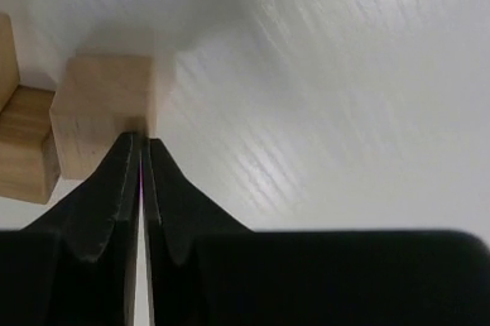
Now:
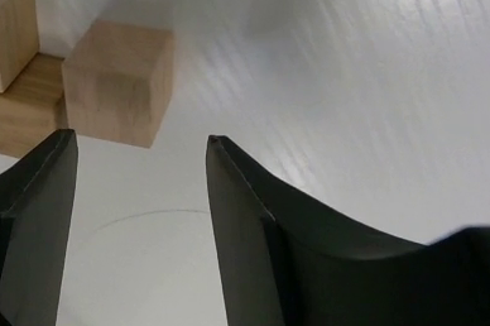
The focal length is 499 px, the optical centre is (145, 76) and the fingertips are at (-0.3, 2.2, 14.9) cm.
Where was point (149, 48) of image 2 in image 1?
[136, 79]
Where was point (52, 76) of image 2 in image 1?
[36, 111]
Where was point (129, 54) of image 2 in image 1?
[117, 89]
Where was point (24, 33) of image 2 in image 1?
[4, 69]
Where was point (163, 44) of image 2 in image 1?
[148, 73]
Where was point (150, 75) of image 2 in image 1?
[145, 109]
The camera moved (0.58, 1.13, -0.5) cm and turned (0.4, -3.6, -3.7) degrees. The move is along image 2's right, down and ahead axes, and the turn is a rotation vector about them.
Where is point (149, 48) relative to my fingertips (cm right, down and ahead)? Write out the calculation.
Same point in image 1: (136, 79)
Lens distortion: small
Corrected for the turn = (136, 79) rotated by (-0.4, 3.6, 3.7) degrees = (167, 83)
Disparity in y = 83 - 48 = 35 px
Pixels from centre = 83 - 76 = 7 px
Depth = (focal length * move down - pixels from centre * move ahead) / disparity = (499 * 1.13 - 7 * (-0.5)) / 35 = (563.87 - (-3.5)) / 35 = 567.37 / 35 = 16.2 cm
Right of the camera = (x - centre x) * depth / focal length = (149 - 145) * 16.2 / 499 = 0.1 cm
Down from the camera = (y - centre y) * depth / focal length = (48 - 76) * 16.2 / 499 = -0.9 cm
Offset = (right, down, depth) - fingertips = (0.1, -0.9, 16.2) - (-0.3, 2.2, 14.9) = (0.4, -3.1, 1.3) cm
Between the fingers? no
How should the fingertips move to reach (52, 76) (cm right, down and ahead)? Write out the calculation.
Same point in image 1: (36, 111)
Lens distortion: small
Corrected for the turn = (36, 111) rotated by (-0.4, 3.6, 3.7) degrees = (66, 108)
Disparity in y = 108 - 76 = 32 px
Pixels from centre = 108 - 76 = 32 px
Depth = (focal length * move down - pixels from centre * move ahead) / disparity = (499 * 1.13 - 32 * (-0.5)) / 32 = (563.87 - (-16)) / 32 = 579.87 / 32 = 18.1 cm
Right of the camera = (x - centre x) * depth / focal length = (52 - 145) * 18.1 / 499 = -3.4 cm
Down from the camera = (y - centre y) * depth / focal length = (76 - 76) * 18.1 / 499 = 0.0 cm
Offset = (right, down, depth) - fingertips = (-3.4, 0.0, 18.1) - (-0.3, 2.2, 14.9) = (-3.1, -2.2, 3.2) cm
Between the fingers? no
